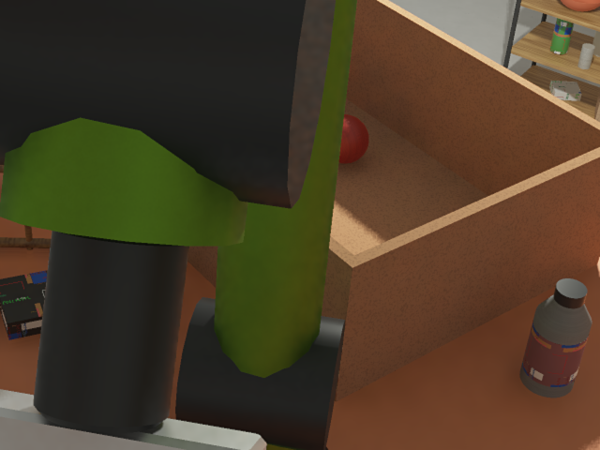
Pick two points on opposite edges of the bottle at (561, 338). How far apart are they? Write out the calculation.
Actual span: about 5.4 cm
Edge pixels: (531, 330), (585, 345)
Apparent span = sqrt((585 - 531)^2 + (345 - 330)^2) = 56 px
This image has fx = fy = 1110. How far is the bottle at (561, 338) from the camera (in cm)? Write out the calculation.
Depth = focal length * actual span / apparent span = 1110 * 5.4 / 56 = 107.0 cm
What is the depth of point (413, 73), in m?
1.439
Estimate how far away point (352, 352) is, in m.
1.071
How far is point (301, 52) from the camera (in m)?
0.332
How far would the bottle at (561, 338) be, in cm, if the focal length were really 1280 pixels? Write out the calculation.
Depth = focal length * actual span / apparent span = 1280 * 5.4 / 56 = 123.4 cm
